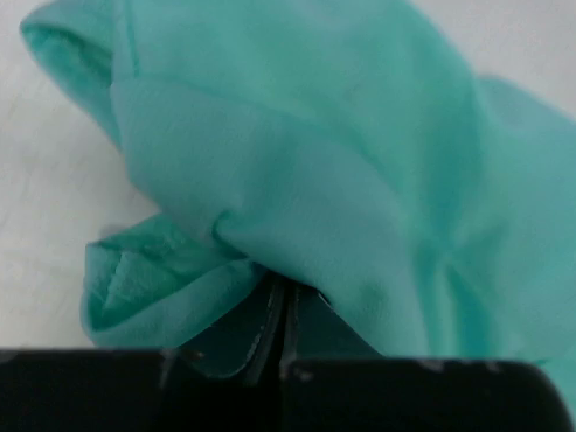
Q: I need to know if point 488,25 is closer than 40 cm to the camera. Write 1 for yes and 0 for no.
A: 1
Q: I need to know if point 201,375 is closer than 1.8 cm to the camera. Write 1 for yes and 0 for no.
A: 0
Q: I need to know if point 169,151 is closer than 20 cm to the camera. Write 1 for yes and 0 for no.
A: 1
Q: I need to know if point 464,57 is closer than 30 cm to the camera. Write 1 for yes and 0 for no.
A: 1
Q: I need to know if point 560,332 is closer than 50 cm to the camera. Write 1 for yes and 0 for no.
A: 1
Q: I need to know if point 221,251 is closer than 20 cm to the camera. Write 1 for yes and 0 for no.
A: 1
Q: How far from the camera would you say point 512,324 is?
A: Somewhere near 17.9 cm.
